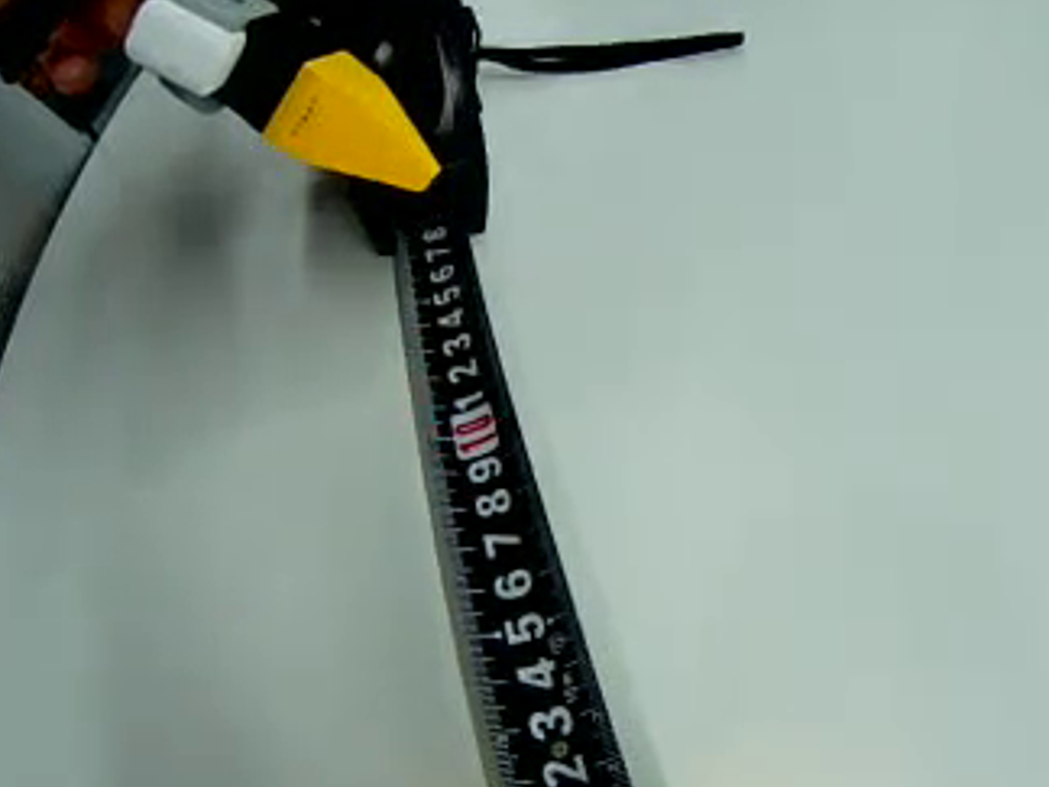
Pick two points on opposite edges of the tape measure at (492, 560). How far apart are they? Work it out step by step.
Actual size ≈ 2.4 cm
Edge pixels: (444, 576), (552, 542)
Size in pixels = √((552 - 444)² + (576 - 542)²) = 113 px
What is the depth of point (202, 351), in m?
0.190
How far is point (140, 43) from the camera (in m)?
0.116
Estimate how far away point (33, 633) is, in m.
0.143
